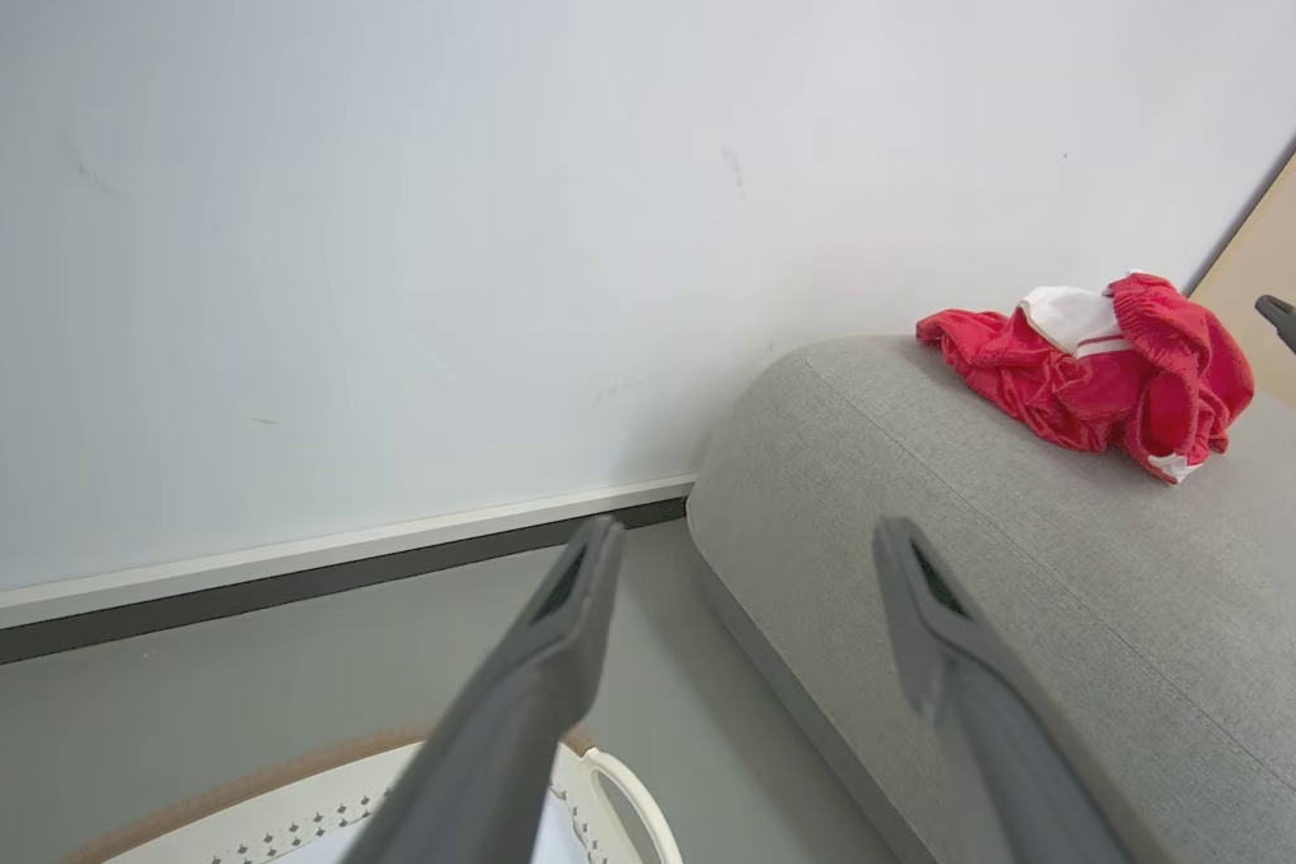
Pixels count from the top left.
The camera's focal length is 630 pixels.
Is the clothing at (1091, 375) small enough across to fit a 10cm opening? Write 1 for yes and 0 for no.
0
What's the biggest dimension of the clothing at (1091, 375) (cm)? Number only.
23.6
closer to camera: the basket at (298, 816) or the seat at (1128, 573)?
basket
